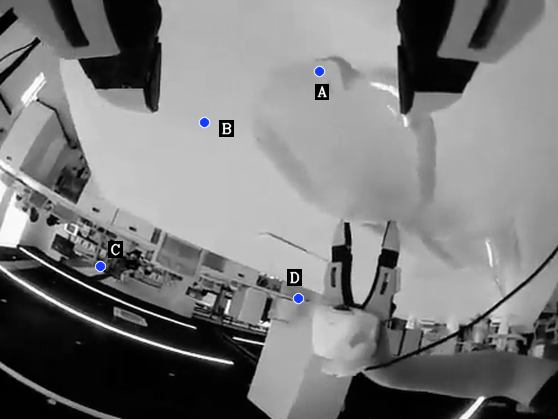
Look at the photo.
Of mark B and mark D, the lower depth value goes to mark B.
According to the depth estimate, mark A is 156 millimeters from the camera.
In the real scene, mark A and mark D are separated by 2967 millimeters, point to point.
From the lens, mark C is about 4487 millimeters away.
